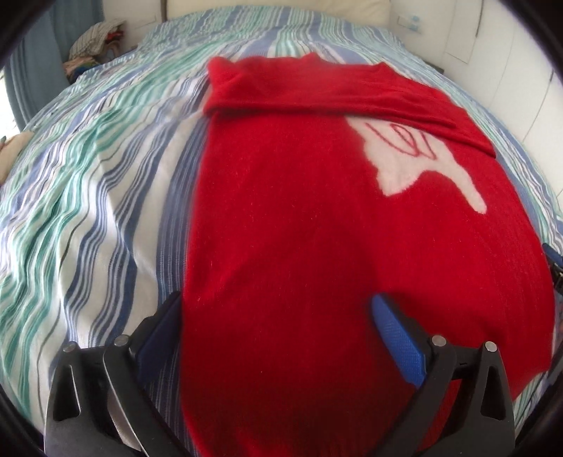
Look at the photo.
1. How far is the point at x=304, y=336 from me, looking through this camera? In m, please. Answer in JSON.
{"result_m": 0.078}
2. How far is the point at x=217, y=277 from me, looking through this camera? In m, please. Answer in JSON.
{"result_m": 0.090}
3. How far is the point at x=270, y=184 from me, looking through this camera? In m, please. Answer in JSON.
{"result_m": 0.118}
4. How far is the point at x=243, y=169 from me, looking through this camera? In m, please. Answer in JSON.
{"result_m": 0.125}
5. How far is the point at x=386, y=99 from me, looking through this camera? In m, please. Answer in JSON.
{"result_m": 0.176}
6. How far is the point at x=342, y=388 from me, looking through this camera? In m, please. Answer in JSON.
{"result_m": 0.066}
